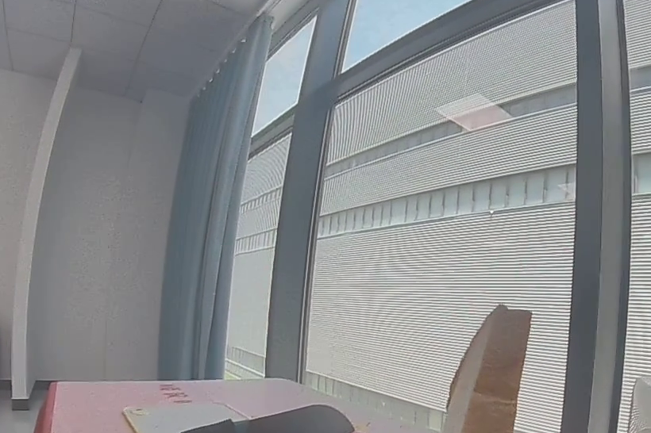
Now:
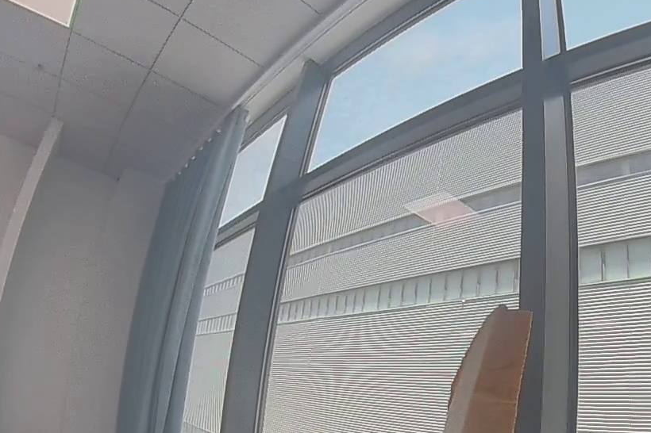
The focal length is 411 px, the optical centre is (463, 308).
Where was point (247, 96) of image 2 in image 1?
[272, 2]
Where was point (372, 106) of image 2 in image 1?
[408, 2]
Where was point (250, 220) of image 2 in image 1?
[285, 125]
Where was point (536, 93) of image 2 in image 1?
out of view
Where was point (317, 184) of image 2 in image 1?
[351, 84]
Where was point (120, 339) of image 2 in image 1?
[156, 258]
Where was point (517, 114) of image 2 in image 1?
[562, 6]
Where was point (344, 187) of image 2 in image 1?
[380, 87]
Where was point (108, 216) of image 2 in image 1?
[135, 138]
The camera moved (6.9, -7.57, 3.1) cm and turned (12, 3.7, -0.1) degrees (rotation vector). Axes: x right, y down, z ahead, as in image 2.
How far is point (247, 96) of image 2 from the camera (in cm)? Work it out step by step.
In image 1: (272, 2)
Lens distortion: too large to triangulate
Depth ≈ 231.0 cm
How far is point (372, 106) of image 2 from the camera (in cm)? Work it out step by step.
In image 1: (408, 2)
Lens distortion: too large to triangulate
Depth ≈ 172.7 cm
